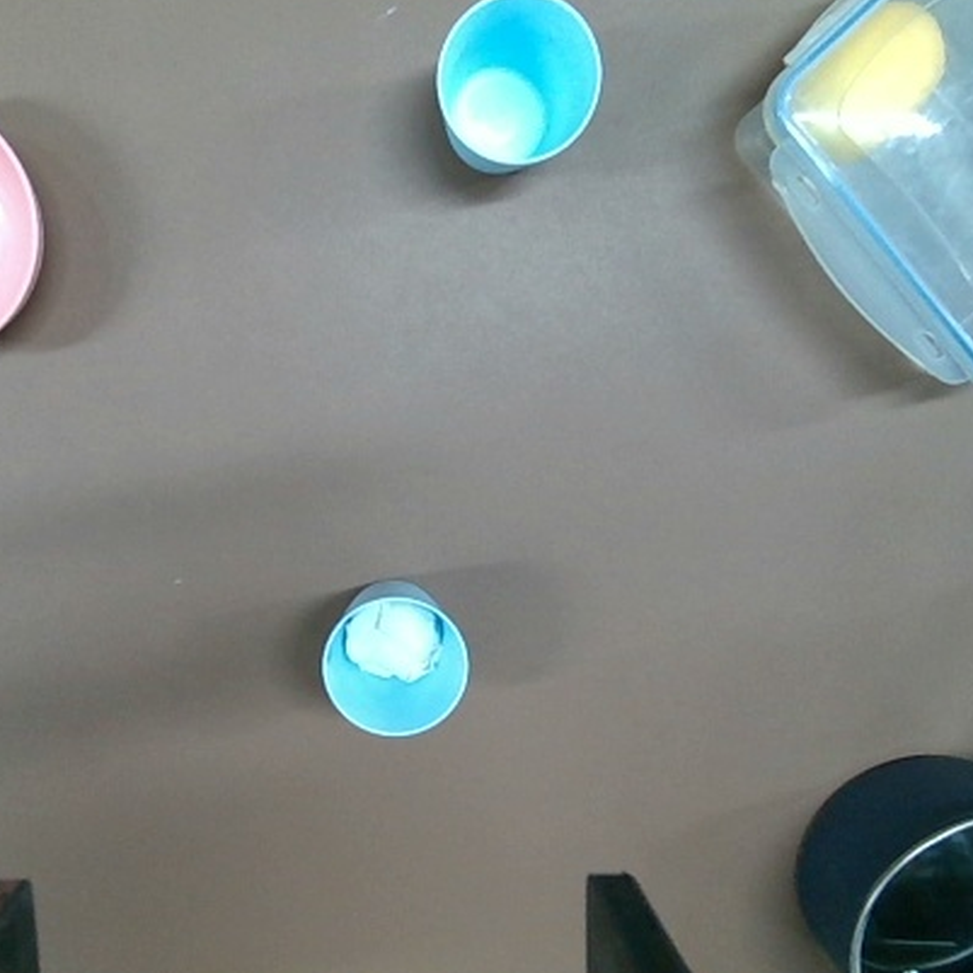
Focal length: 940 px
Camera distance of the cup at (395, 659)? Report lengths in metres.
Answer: Approximately 0.562 m.
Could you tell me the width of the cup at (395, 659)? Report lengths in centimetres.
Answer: roughly 8.5 cm
